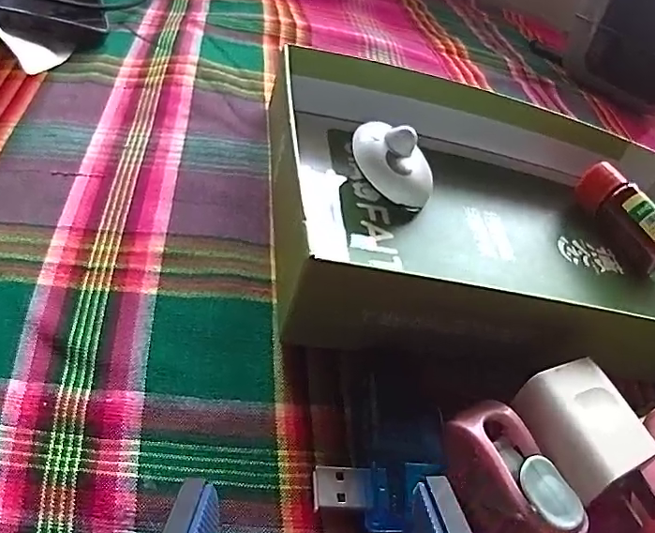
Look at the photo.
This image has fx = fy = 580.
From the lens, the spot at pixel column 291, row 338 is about 167 mm away.
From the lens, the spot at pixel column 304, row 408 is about 160 mm away.
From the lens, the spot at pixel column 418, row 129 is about 282 mm away.
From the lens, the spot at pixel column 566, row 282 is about 237 mm away.
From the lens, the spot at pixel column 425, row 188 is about 235 mm away.
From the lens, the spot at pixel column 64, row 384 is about 144 mm away.
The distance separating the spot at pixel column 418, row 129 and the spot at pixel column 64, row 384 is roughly 207 mm.
